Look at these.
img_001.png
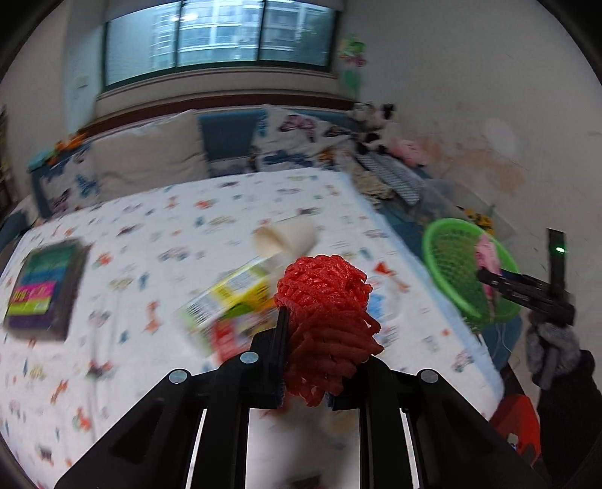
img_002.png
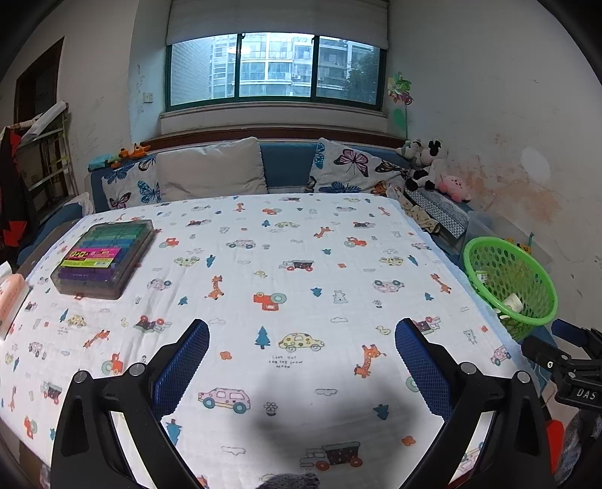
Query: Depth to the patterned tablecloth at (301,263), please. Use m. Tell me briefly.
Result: 0.383 meters, roughly.
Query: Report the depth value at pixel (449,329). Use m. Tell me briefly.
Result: Close to 0.270 meters.
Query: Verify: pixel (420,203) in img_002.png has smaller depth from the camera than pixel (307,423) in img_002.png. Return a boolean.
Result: False
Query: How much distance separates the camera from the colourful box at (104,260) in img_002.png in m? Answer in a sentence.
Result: The colourful box at (104,260) in img_002.png sits about 0.294 meters away.
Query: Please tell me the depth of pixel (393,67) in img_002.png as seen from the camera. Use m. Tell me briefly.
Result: It's roughly 1.450 meters from the lens.
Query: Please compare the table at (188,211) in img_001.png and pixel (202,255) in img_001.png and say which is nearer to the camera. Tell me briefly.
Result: It looks like pixel (202,255) in img_001.png is nearer.
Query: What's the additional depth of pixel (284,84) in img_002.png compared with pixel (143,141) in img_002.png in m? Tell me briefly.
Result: Approximately 0.404 meters.
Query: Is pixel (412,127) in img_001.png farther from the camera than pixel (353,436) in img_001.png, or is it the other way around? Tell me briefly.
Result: That's pixel (412,127) in img_001.png.
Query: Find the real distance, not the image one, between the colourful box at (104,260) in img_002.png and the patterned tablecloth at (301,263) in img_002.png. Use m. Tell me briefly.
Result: About 0.353 meters.
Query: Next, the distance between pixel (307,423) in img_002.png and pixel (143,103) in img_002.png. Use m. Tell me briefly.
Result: The distance is about 1.987 meters.
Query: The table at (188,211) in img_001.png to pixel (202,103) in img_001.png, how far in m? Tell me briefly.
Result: My estimate is 1.157 meters.
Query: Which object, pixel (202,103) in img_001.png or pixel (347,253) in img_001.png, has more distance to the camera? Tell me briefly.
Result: I think pixel (202,103) in img_001.png.
